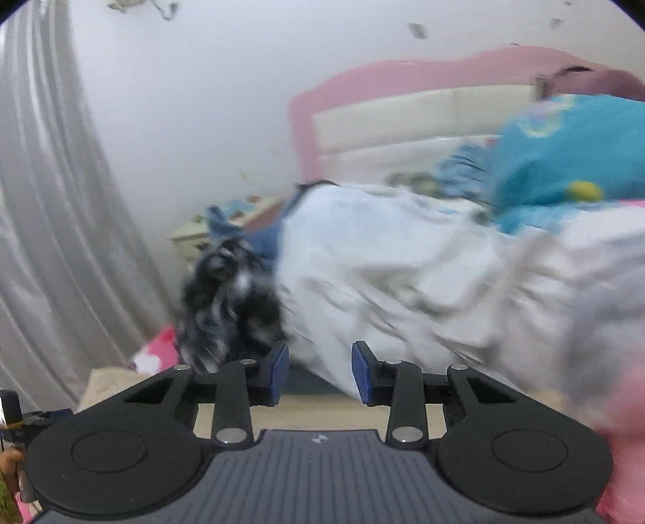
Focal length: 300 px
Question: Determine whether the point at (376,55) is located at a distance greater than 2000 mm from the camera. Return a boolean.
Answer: false

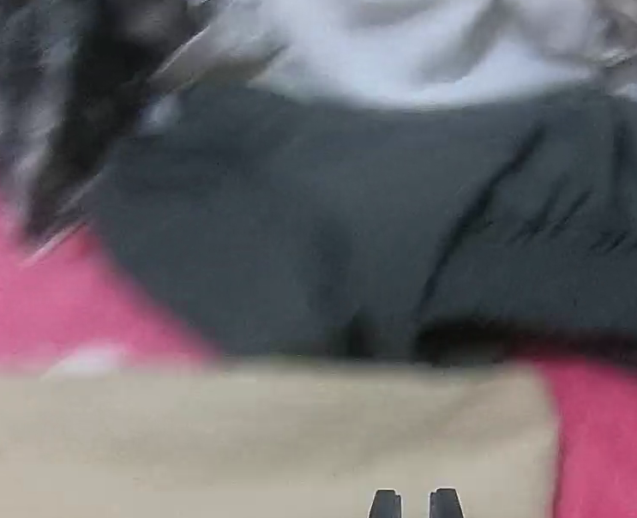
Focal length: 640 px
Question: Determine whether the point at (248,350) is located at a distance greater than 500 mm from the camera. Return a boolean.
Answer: false

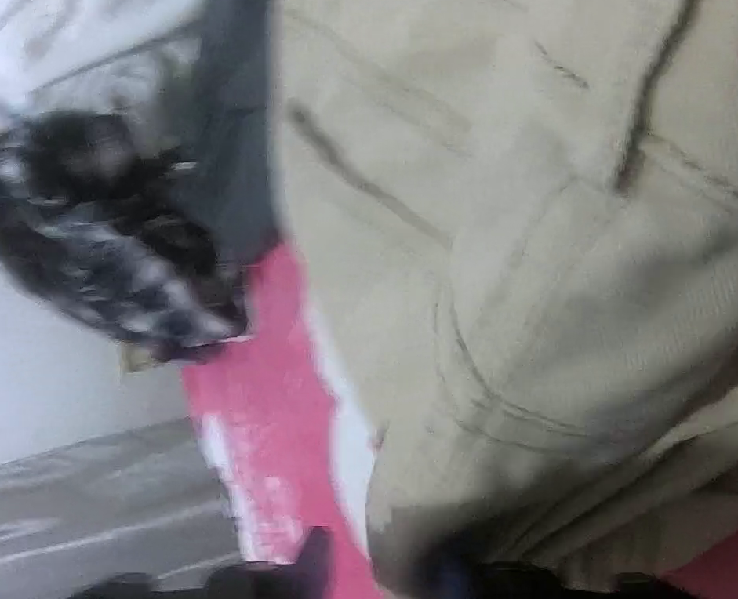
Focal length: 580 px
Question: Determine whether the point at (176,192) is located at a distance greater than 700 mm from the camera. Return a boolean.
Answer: false

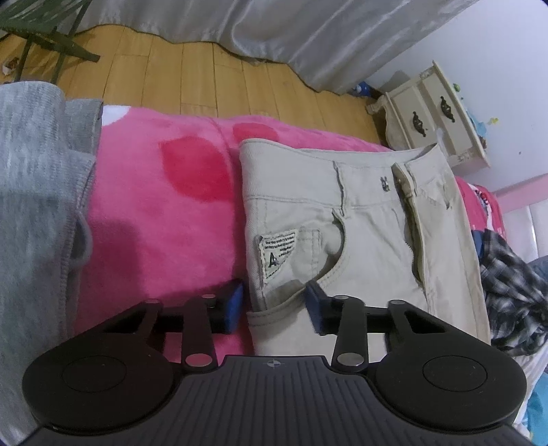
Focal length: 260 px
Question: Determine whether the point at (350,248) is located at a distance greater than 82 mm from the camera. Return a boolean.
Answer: true

